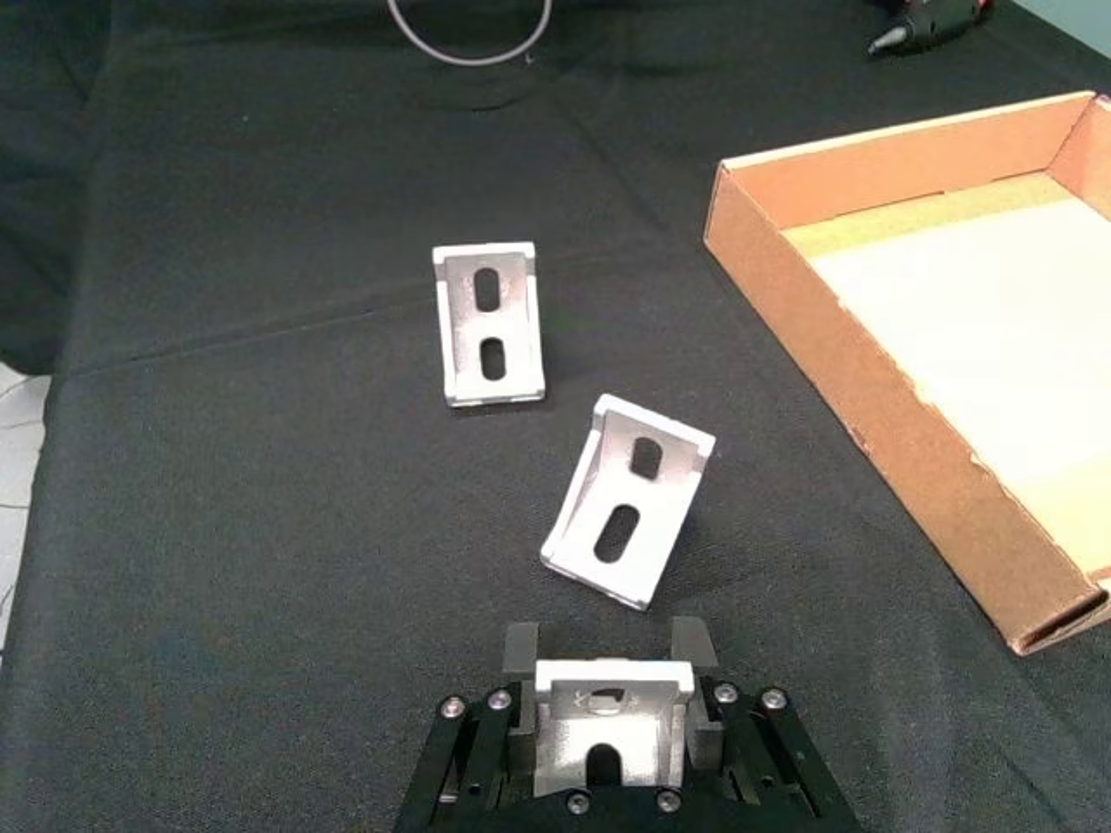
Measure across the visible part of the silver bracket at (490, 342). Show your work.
Actual span ≈ 5.4 cm
Edges: (482, 245), (495, 401)
Apparent span = √((495 − 482)² + (401 − 245)²) = 157 px
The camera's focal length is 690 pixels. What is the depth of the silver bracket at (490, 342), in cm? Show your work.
Distance from the camera = focal length × actual span ÷ apparent span = 690 × 5.4 ÷ 157 = 23.7 cm
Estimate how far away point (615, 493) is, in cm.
21.7
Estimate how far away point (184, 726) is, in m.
0.181
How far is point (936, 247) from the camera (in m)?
0.307
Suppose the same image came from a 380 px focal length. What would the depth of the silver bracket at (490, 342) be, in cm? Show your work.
Distance from the camera = focal length × actual span ÷ apparent span = 380 × 5.4 ÷ 157 = 13.1 cm
